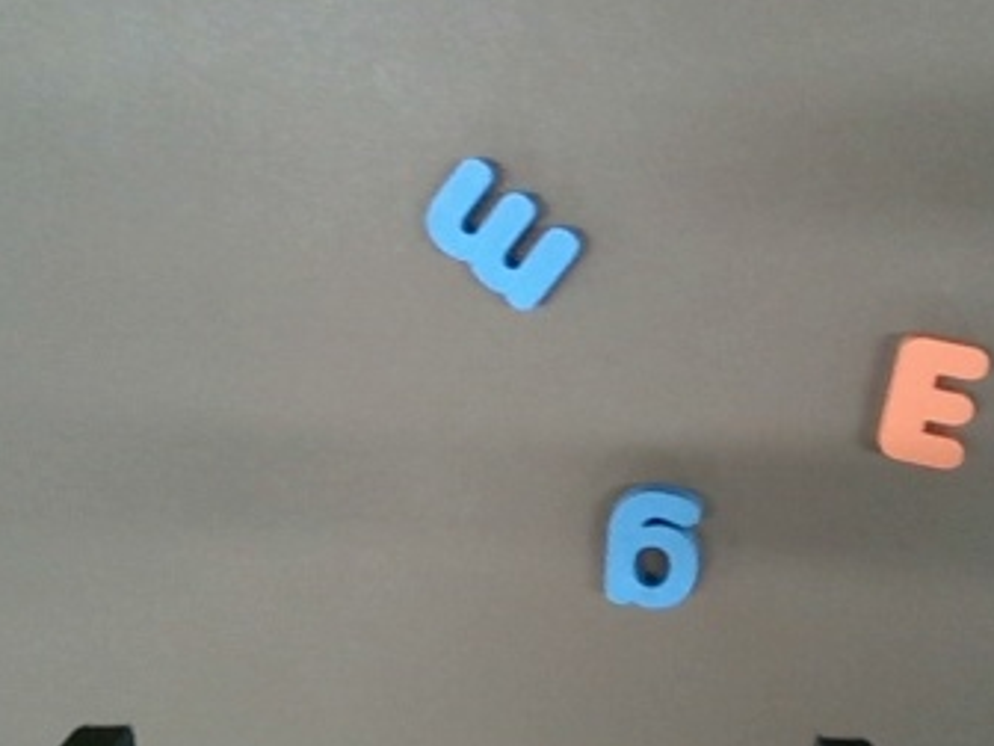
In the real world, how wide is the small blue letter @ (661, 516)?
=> 2.4 cm
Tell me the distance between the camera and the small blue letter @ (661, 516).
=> 29.9 cm
